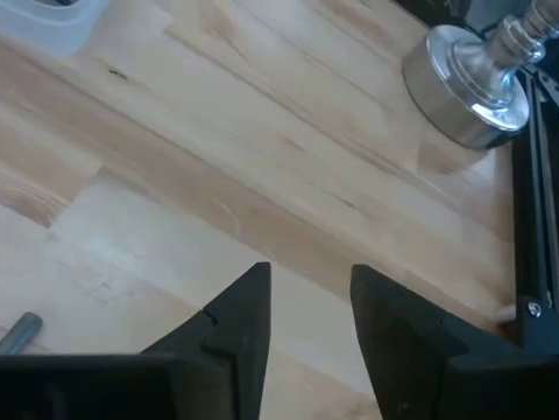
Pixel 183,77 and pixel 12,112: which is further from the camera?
pixel 183,77
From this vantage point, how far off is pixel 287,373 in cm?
19
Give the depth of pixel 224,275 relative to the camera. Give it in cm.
20
